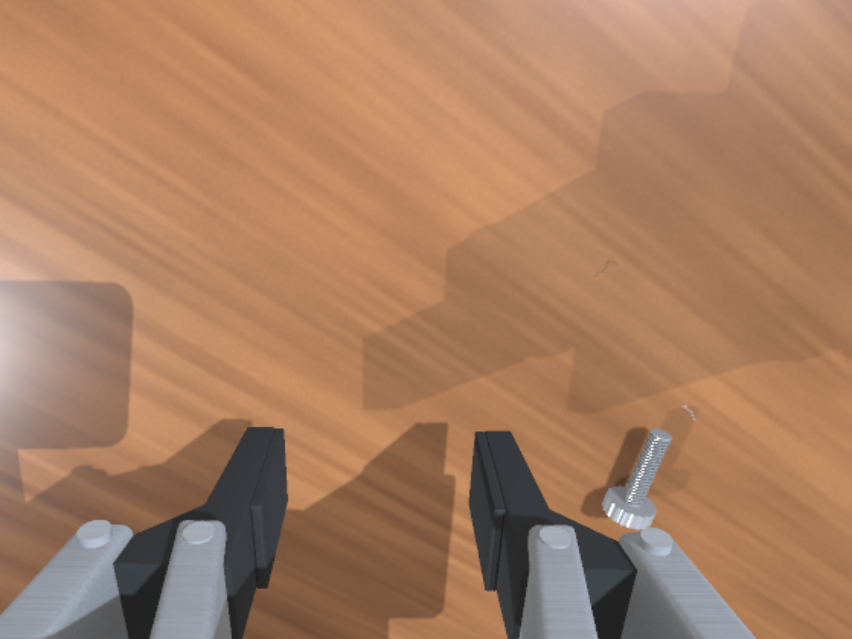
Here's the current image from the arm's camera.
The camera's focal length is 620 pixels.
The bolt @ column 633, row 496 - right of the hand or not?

yes

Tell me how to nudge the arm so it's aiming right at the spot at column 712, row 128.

The end effector points straight at the spot at column 712, row 128 after shifting 2.6 in right and 2.5 in up.

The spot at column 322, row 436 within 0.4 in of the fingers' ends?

no

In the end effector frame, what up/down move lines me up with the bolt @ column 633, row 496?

Aligning the fingers with the bolt @ column 633, row 496, as seen in the wrist camera, takes a vertical move of 0.7 in down.

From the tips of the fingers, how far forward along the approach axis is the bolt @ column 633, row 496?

Only counting the approach direction, the bolt @ column 633, row 496 is forward of the fingertip plane by 0.6 in.

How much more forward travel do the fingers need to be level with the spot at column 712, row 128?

For the fingertips to be even with the spot at column 712, row 128, the arm must advance 0.8 in.

